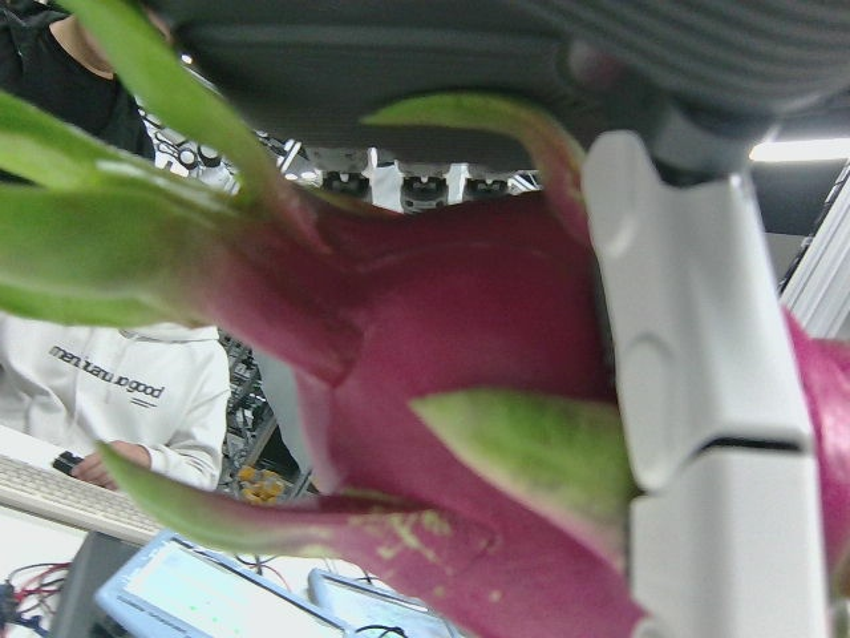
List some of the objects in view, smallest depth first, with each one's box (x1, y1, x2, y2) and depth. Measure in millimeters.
blue tablet device: [96, 530, 353, 638]; 704 mm
white keyboard: [0, 455, 162, 545]; 880 mm

